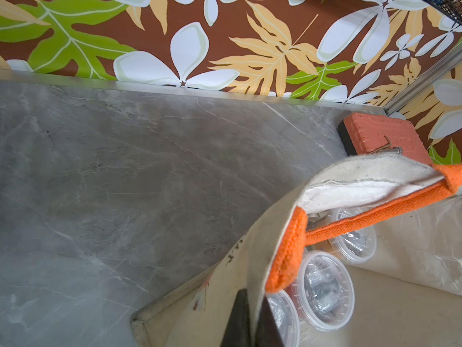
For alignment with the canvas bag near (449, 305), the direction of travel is right.
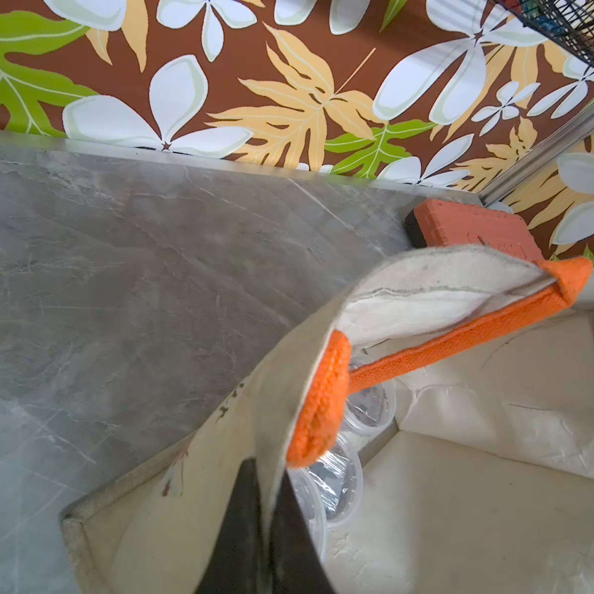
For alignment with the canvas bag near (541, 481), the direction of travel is right.
